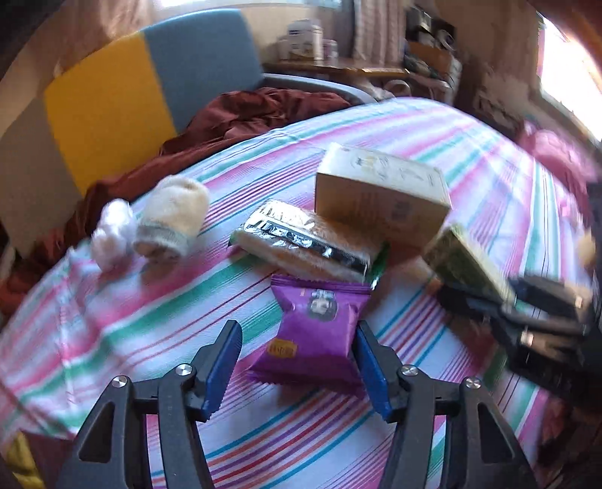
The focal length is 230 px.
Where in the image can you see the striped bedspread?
(489, 158)

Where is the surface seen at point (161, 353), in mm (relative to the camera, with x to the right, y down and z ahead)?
(-89, 61, 127)

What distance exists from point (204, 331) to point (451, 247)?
16.4 centimetres

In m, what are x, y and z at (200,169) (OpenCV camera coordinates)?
(-0.120, -0.117, 0.257)

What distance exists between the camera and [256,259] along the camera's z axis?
0.557 feet

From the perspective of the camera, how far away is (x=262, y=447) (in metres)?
0.095

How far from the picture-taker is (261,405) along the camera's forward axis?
11.0 cm

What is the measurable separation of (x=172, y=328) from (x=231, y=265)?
0.064 meters

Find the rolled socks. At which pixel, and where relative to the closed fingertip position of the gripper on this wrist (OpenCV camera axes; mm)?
(169,218), offset (-94, -68, 23)

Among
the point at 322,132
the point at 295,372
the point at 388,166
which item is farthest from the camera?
the point at 322,132

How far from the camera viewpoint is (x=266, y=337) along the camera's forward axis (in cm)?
13.5

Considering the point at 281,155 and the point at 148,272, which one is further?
the point at 281,155

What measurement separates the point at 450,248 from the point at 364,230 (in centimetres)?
6.5

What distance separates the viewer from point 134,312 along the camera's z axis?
0.144 metres

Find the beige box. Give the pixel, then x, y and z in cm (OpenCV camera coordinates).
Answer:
[380,192], at (5.8, -4.8, 14.6)

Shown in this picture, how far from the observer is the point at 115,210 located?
16.9cm

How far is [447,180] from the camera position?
22.6 centimetres

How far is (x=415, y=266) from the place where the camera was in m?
0.159

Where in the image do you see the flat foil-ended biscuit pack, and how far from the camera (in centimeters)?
[305, 241], 15.4 centimeters

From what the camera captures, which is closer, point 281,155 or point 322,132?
point 281,155

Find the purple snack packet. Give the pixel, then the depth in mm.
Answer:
(318, 331), 102 mm

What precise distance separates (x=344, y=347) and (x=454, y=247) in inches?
3.50
